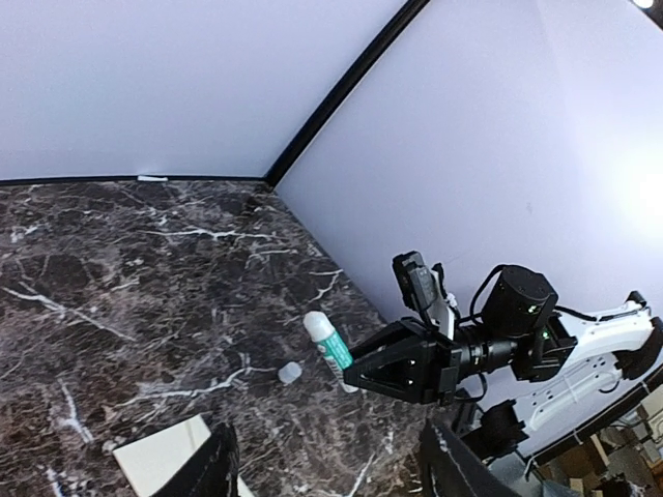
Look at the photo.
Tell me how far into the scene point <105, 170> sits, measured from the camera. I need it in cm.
52.2

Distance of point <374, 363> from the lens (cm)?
30.9

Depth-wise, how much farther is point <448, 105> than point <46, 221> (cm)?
33.7

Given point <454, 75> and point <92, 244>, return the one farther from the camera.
point <454, 75>

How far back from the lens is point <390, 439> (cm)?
50.5

